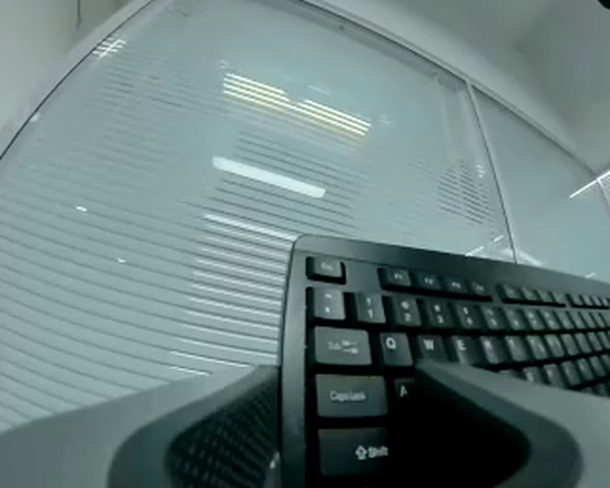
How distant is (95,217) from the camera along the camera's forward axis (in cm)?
42.0

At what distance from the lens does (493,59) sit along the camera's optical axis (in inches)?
49.71

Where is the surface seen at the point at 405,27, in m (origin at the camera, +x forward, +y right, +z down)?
(1.013, 0.419, -0.961)

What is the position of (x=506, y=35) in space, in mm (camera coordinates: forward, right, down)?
(1520, 1482, -1597)

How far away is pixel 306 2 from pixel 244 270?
3.386 feet

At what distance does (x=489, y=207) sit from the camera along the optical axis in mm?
743

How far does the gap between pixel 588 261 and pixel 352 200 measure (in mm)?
1052

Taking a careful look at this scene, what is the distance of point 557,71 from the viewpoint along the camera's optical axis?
4.492ft

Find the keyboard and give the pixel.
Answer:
(392, 397)

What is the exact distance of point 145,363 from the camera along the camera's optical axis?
0.366 metres

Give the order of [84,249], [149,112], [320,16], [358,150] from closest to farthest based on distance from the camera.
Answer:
[84,249] < [149,112] < [358,150] < [320,16]

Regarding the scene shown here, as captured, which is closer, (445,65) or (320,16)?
(320,16)

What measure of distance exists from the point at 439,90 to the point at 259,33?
28.30 inches

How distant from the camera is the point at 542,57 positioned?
1460 millimetres

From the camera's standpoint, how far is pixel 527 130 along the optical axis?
1072 millimetres

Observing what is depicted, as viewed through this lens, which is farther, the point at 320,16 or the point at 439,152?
the point at 320,16

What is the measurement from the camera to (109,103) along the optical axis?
0.505 m

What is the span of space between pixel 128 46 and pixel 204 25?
0.235 meters
